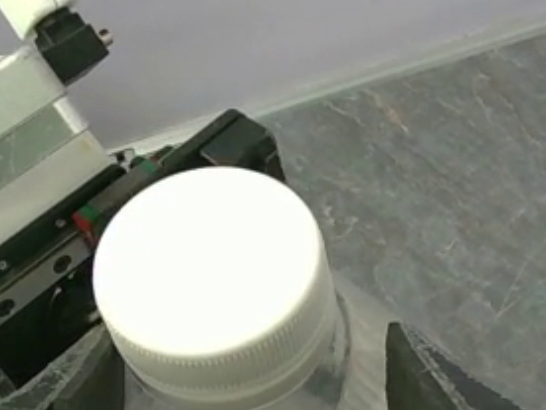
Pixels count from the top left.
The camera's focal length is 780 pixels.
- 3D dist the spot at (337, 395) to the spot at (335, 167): 0.573 m
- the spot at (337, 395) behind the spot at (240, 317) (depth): 0.027 m
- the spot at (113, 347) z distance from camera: 0.133 m
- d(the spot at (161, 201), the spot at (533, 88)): 0.676 m
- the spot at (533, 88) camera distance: 0.745 m
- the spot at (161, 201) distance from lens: 0.134 m
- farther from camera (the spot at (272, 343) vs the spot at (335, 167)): The spot at (335, 167)
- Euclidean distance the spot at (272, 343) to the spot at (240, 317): 0.006 m
